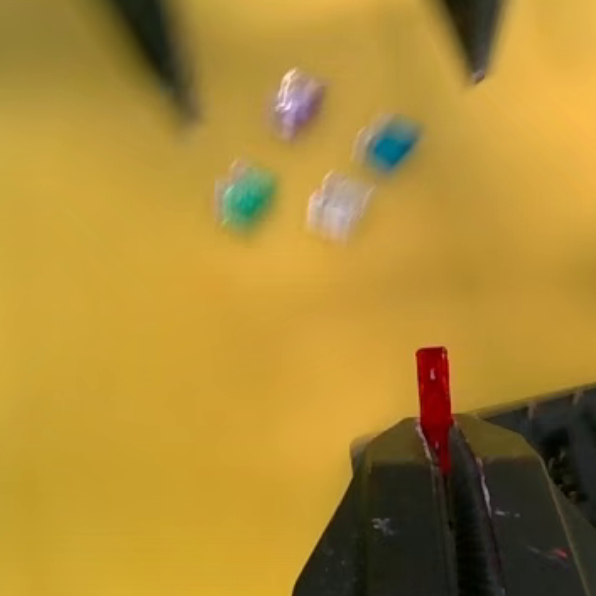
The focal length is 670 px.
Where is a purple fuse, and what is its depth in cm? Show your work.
Location: (294, 102)
Edge pixels: (276, 96), (314, 115)
Apparent size = sqrt((314 - 276)^2 + (115 - 96)^2) = 42 px
Physical size ≈ 1.7 cm
Distance from the camera = focal length * physical size / apparent size = 670 * 1.7 / 42 = 27.1 cm
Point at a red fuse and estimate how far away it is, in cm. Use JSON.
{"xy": [431, 384], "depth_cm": 9.4}
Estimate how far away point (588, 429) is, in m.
0.18
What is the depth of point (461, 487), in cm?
8.0
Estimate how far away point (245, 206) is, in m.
0.23
